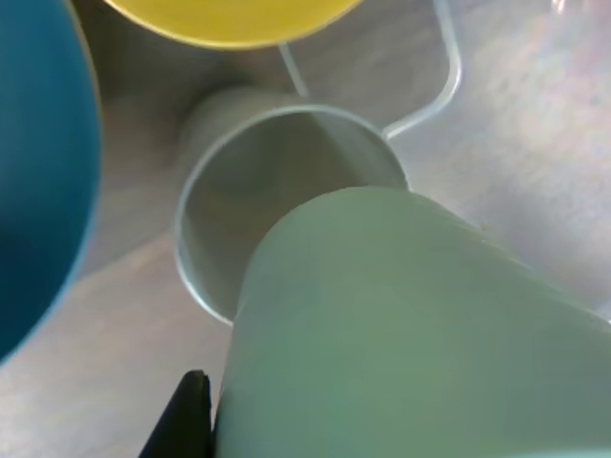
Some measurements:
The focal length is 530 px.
Is the camera more than 60 cm away from the spot at pixel (x=500, y=216)? Answer yes or no.

No

Would the spot at pixel (x=440, y=389) be farther from the viewpoint than the spot at pixel (x=526, y=160)? Answer yes or no.

No

Is the spot at pixel (x=91, y=76) nearer the camera than the spot at pixel (x=445, y=347), or is it the reverse? Use a full sentence.

Checking the spot at pixel (x=91, y=76) against the spot at pixel (x=445, y=347), the one with less depth is the spot at pixel (x=445, y=347).

